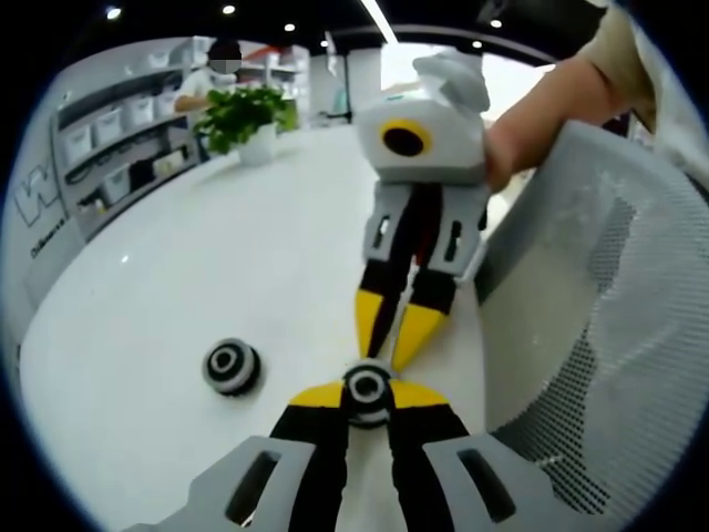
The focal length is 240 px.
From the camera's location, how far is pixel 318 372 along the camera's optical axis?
0.149 metres

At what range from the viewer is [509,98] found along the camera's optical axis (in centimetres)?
319.1

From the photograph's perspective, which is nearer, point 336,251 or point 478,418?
point 478,418

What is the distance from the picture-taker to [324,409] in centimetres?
8.3

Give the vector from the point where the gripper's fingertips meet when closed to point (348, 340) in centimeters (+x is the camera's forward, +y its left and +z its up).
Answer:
(5.4, 1.4, 0.7)

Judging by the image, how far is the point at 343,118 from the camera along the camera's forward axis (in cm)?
168.6

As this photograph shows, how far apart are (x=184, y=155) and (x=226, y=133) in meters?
2.089

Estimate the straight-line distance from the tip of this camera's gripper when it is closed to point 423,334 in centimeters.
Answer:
4.4

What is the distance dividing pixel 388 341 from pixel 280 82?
4153 millimetres

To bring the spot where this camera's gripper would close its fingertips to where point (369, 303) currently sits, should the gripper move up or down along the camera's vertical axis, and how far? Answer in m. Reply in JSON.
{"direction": "up", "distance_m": 0.038}

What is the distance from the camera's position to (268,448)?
5.4 cm

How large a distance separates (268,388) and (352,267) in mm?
139

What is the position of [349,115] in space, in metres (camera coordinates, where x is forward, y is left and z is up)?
(1.677, 0.116, 1.325)

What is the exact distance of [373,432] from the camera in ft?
0.383

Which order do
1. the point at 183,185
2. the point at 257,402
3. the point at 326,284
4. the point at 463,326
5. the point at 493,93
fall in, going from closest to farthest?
the point at 257,402
the point at 463,326
the point at 326,284
the point at 183,185
the point at 493,93

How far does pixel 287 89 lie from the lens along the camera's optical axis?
283.7cm

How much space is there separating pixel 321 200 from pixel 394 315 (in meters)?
0.269

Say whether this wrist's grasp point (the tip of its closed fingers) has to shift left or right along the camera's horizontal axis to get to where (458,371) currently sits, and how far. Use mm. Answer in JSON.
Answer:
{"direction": "right", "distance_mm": 63}

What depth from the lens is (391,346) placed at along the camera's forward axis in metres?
0.164

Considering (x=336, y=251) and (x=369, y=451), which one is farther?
(x=336, y=251)

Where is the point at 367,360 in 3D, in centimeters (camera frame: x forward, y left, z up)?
(13.7, -0.3, -5.4)

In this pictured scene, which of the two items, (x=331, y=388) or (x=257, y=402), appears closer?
(x=331, y=388)

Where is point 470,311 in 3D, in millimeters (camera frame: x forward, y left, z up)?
(184, -91, -34)

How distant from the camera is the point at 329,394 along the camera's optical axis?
0.311ft

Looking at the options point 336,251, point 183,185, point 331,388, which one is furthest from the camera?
point 183,185

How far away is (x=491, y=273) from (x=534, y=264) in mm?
54

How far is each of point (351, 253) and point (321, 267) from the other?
37 millimetres
